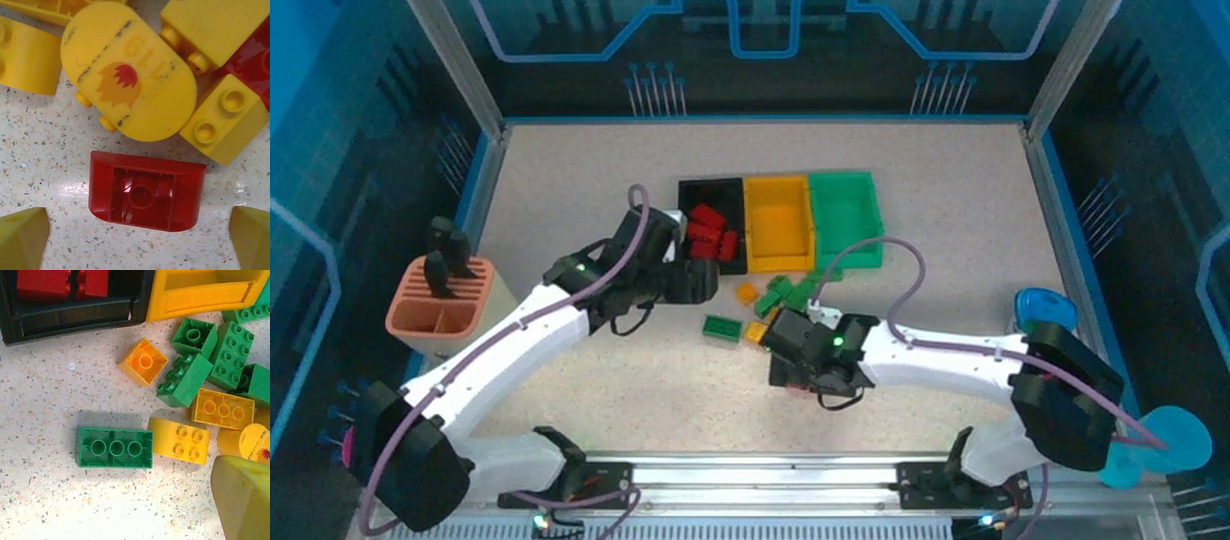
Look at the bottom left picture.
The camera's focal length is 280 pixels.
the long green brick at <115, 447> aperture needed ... 0.032 meters
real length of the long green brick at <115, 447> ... 0.067 meters
